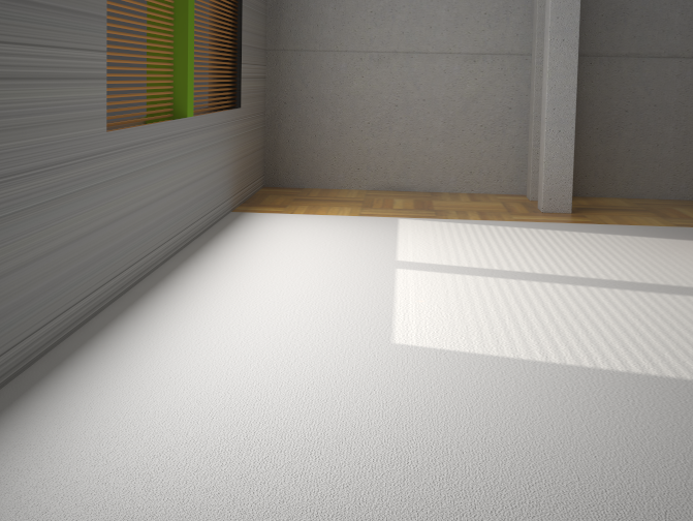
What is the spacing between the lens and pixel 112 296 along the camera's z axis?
11.6 ft

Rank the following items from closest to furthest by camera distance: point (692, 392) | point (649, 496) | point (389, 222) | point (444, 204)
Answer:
1. point (649, 496)
2. point (692, 392)
3. point (389, 222)
4. point (444, 204)

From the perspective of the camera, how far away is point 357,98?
7.09 meters

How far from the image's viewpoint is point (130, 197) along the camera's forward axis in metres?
3.70

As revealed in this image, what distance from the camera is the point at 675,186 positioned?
7.07m

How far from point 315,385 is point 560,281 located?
1.79 metres

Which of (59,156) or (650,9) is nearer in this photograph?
(59,156)

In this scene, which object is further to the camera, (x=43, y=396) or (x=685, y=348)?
(x=685, y=348)

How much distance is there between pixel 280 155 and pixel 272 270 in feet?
10.3

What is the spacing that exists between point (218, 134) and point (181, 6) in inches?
41.3

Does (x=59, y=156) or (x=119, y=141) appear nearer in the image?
(x=59, y=156)

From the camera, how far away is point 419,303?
3.67m

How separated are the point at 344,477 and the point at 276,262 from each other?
2.35 m

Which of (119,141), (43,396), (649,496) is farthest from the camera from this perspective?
(119,141)

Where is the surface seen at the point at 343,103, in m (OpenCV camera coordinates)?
(-0.02, -1.23, 7.10)

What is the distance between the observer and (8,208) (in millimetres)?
2552

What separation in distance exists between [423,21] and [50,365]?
4899 millimetres

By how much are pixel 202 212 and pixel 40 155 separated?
233cm

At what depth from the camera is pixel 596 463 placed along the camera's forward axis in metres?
2.22

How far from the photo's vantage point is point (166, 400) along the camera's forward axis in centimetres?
254

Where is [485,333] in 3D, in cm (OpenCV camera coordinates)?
(49, 25, 328)

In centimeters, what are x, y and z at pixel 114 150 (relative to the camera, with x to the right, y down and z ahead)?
(-89, -42, 345)

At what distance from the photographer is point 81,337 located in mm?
3095
